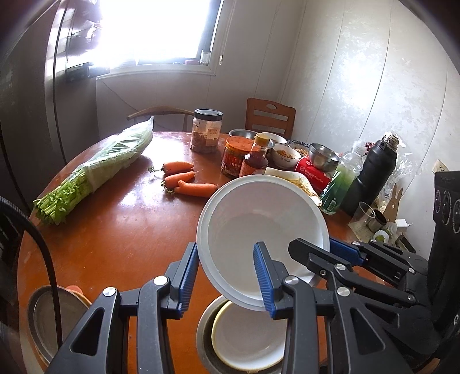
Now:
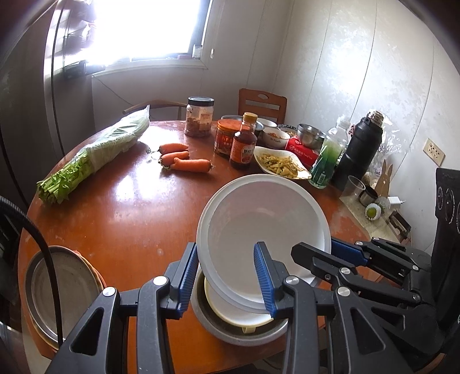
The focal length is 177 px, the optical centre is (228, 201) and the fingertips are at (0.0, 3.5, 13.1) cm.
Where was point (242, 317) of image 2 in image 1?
[245, 359]
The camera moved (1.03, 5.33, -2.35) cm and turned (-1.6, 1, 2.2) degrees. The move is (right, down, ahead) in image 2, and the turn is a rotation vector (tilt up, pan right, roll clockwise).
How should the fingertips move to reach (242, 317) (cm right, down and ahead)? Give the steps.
Match in image 1: (245, 359)
Lens distortion: too large to triangulate
Estimated depth ≈ 18.4 cm
Right of the camera ≈ 1.8 cm
Down from the camera ≈ 14.5 cm
Offset = (right, down, depth) - fingertips = (1.8, 14.5, 18.4) - (0.0, 3.5, 13.1) = (1.8, 11.0, 5.3) cm
Between the fingers? no
